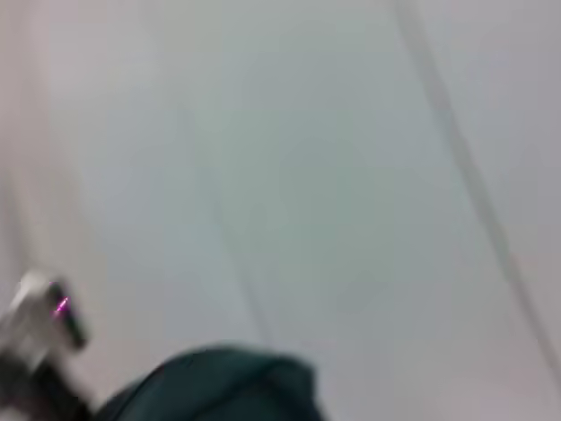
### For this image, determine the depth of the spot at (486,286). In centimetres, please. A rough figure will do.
58

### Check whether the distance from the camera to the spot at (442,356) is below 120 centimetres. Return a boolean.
true

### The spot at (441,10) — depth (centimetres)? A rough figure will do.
57

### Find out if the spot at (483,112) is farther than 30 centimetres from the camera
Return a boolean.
true

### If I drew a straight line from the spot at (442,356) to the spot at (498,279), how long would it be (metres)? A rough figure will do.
0.12

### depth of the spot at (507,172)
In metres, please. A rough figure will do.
0.54

